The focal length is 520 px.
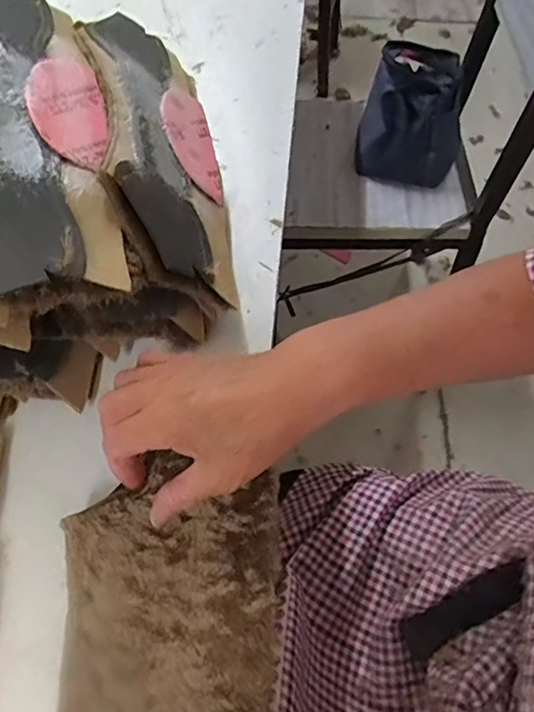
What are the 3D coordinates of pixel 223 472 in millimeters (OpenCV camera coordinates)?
(-24, 64, 289)

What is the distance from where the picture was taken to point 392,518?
20.50 inches

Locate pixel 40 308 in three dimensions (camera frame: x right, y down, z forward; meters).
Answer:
(-0.143, -0.030, 0.329)

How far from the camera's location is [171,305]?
380mm

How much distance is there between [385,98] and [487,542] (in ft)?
2.392

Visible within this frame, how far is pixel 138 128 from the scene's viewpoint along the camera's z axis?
0.425 meters

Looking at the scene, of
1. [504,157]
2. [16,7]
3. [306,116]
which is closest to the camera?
[16,7]

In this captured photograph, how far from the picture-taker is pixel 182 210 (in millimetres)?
404

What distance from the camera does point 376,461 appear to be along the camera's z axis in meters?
1.137

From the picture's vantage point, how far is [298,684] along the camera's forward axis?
412mm

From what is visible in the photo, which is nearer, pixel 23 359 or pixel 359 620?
pixel 23 359

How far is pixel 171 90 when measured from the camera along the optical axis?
0.498m

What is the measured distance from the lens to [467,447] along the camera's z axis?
106.6 cm

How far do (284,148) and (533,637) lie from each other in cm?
46.5

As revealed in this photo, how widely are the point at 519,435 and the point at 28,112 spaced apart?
3.130 ft

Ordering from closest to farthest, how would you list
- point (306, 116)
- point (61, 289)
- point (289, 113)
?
point (61, 289) < point (289, 113) < point (306, 116)

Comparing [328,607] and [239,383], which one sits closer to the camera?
[239,383]

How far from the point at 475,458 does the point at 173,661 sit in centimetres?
91.8

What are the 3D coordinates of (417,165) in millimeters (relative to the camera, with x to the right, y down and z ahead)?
(256, -325, 889)

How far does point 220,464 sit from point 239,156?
0.354 meters

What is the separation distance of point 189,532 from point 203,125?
1.245 ft

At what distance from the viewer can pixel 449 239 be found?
899 mm

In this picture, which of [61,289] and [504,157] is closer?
[61,289]
